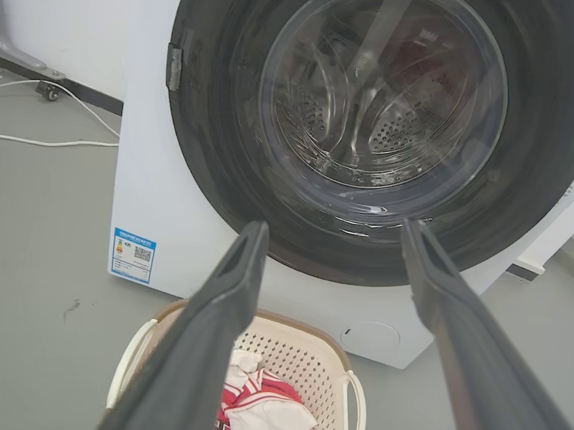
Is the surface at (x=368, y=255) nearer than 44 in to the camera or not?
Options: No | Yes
Yes
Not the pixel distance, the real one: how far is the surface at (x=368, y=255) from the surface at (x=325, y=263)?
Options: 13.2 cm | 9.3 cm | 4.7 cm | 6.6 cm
6.6 cm
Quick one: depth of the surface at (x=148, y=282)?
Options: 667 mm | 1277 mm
667 mm
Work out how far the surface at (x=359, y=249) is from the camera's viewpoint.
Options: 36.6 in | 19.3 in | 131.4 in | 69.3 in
19.3 in
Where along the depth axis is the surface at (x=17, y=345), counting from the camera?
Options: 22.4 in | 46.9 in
22.4 in
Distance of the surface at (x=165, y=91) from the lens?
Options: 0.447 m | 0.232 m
0.447 m
